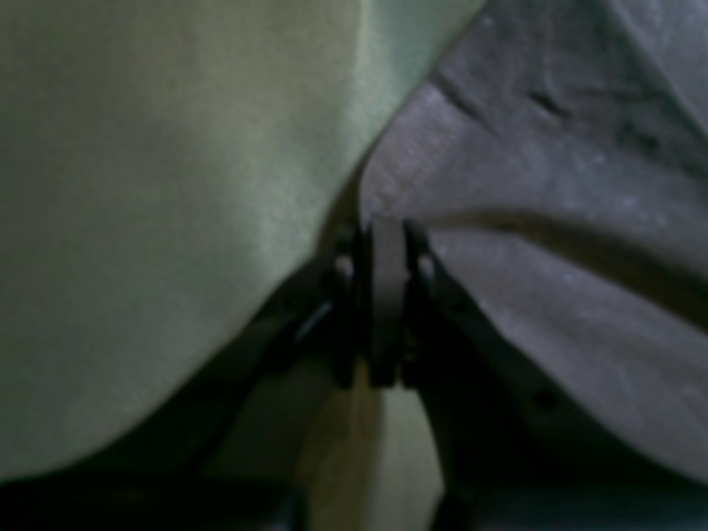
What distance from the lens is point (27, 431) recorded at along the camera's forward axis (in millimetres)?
105

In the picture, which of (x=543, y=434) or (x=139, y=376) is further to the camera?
(x=139, y=376)

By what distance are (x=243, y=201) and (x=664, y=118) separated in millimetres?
147

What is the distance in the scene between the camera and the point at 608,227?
130mm

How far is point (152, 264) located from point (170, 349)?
0.078 ft

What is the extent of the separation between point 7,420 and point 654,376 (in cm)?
19.4

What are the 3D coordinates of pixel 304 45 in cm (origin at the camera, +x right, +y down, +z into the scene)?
(-1.5, -6.6, 12.1)

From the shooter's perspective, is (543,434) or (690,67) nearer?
(543,434)

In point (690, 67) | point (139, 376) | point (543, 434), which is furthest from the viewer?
point (690, 67)

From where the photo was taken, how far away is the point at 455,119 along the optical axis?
0.128 meters

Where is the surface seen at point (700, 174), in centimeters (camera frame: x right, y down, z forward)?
(12.5, -3.3, 13.7)

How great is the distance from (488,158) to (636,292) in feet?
0.229

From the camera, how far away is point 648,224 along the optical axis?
132mm

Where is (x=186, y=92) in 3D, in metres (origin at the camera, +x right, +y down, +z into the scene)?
(-0.047, -0.049, 0.116)

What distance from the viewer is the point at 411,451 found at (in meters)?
0.117

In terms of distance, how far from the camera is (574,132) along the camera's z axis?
5.30 inches

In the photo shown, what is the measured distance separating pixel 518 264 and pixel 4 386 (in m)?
0.149

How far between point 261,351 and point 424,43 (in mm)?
111

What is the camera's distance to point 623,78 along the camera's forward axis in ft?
0.442

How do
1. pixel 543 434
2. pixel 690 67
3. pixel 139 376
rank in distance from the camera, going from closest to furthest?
pixel 543 434 → pixel 139 376 → pixel 690 67

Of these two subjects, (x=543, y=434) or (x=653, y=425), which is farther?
(x=653, y=425)

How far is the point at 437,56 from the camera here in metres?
0.128

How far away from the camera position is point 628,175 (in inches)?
5.36
